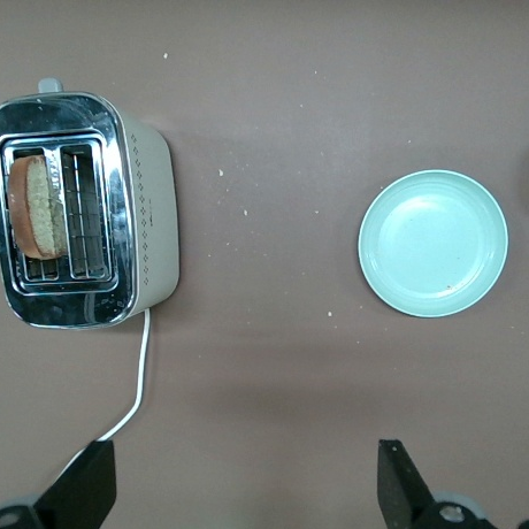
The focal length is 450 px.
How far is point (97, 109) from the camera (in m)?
0.448
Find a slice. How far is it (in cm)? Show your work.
Pixel: (36, 207)
Edge pixels: (29, 156), (42, 259)
Apparent size = √((42 - 29)² + (259 - 156)²) = 104 px
Real size ≈ 10.0 cm
Depth = focal length × real size / apparent size = 450 × 10.0 / 104 = 43.3 cm
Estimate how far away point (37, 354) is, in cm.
67.9
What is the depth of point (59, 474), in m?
0.701
